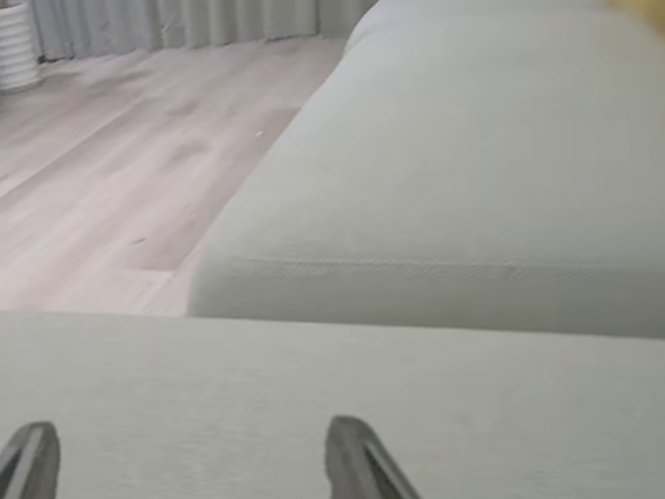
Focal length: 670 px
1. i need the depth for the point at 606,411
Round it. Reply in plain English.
Close to 35 cm.
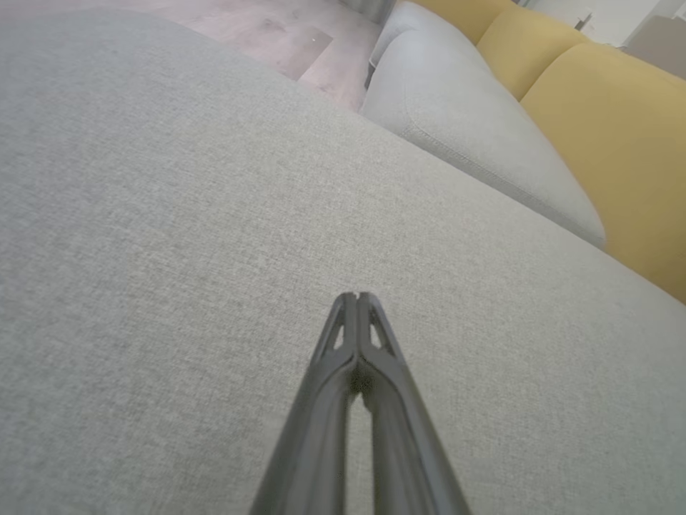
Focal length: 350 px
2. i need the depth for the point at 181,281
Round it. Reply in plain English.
Close to 17 cm.
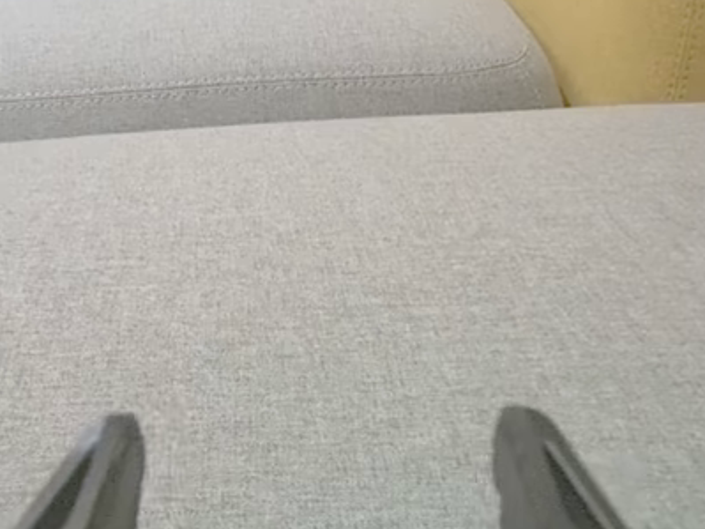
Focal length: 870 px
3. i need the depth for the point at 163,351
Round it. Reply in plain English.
Close to 24 cm.
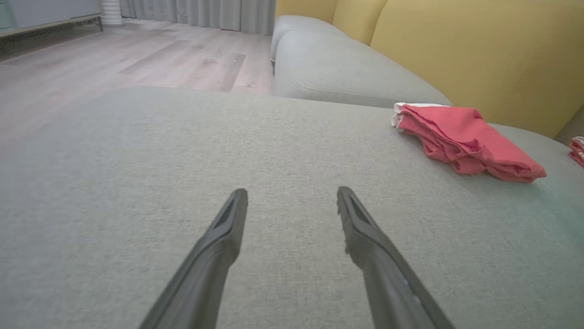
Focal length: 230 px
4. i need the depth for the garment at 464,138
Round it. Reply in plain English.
Close to 30 cm.
